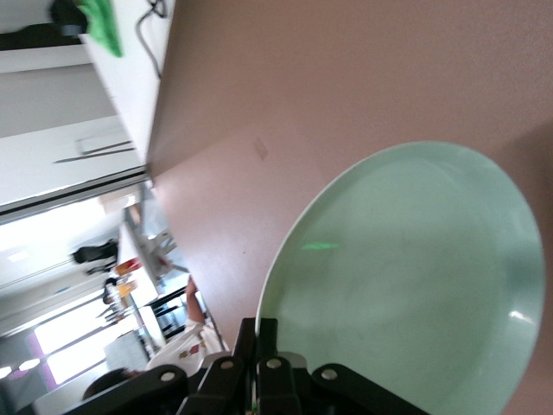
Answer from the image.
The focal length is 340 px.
| which nearer point column 496, row 169 vs point column 461, row 293 | Point column 496, row 169 |
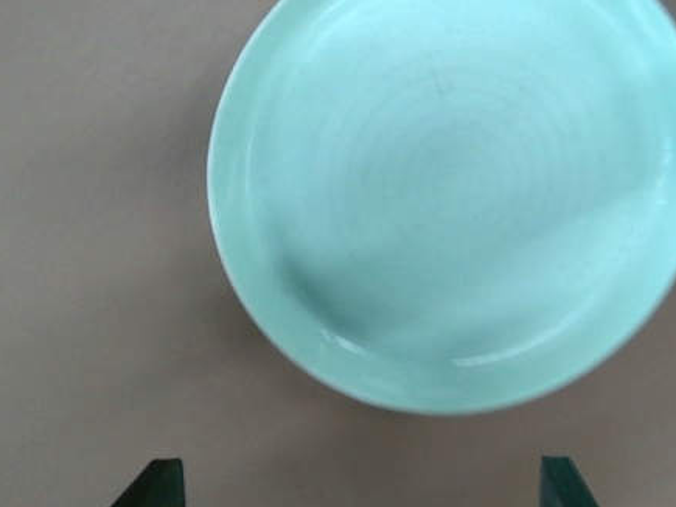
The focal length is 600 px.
| which nearer point column 10, row 20 vs point column 240, row 506 | Point column 10, row 20 |
